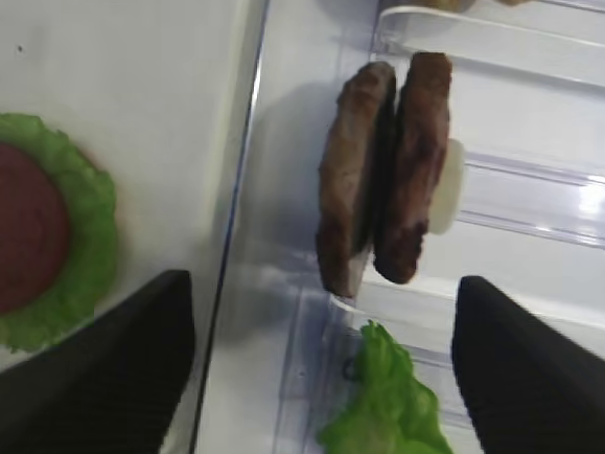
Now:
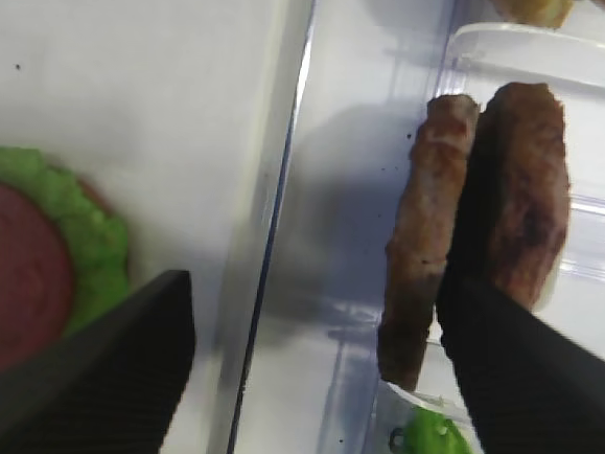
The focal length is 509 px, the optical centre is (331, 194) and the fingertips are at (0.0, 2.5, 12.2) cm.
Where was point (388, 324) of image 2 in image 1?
[322, 229]
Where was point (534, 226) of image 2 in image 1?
[423, 146]
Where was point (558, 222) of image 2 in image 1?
[439, 142]
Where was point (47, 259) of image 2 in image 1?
[46, 209]
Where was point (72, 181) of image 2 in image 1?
[68, 143]
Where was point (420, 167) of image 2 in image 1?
[343, 108]
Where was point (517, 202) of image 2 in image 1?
[412, 130]
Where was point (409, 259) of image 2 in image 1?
[334, 173]
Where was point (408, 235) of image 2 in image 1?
[332, 156]
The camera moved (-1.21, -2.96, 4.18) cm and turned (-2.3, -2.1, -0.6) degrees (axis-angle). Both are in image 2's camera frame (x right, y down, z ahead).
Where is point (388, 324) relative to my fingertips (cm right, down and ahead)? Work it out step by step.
Match in image 1: (322, 229)
Lens distortion: small
Without the rotation = (322, 229) rotated by (2.3, 2.1, 0.6) degrees = (340, 209)
Parallax in y = 209 − 324 = -115 px
Pixels from centre = 209 − 194 = 15 px
Depth = (focal length × move down − pixels from centre × move ahead) ÷ parallax = (509 × (-2.96) − 15 × 4.18) ÷ (-115) = (-1506.64 − 62.7) ÷ (-115) = -1569.34 ÷ (-115) = 13.6 cm
Right of the camera = (x − centre x) × depth ÷ focal length = (388 − 331) × 13.6 ÷ 509 = 1.5 cm
Down from the camera = (y − centre y) × depth ÷ focal length = (324 − 194) × 13.6 ÷ 509 = 3.5 cm
From the fingertips = (right, down, depth) − fingertips = (1.5, 3.5, 13.6) − (0.0, 2.5, 12.2) = (1.5, 1.0, 1.4) cm
Is that point where the fingertips would close? maybe
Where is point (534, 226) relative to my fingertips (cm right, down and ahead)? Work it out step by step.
Match in image 1: (423, 146)
Lens distortion: small
Without the rotation = (423, 146) rotated by (2.3, 2.1, 0.6) degrees = (443, 126)
Parallax in y = 126 − 226 = -100 px
Pixels from centre = 126 − 194 = -68 px
Depth = (focal length × move down − pixels from centre × move ahead) ÷ parallax = (509 × (-2.96) − (-68) × 4.18) ÷ (-100) = (-1506.64 − (-284.24)) ÷ (-100) = -1222.4 ÷ (-100) = 12.2 cm
Right of the camera = (x − centre x) × depth ÷ focal length = (534 − 331) × 12.2 ÷ 509 = 4.9 cm
Down from the camera = (y − centre y) × depth ÷ focal length = (226 − 194) × 12.2 ÷ 509 = 0.8 cm
From the fingertips = (right, down, depth) − fingertips = (4.9, 0.8, 12.2) − (0.0, 2.5, 12.2) = (4.9, -1.7, 0.0) cm
Is that point where the fingertips would close? maybe
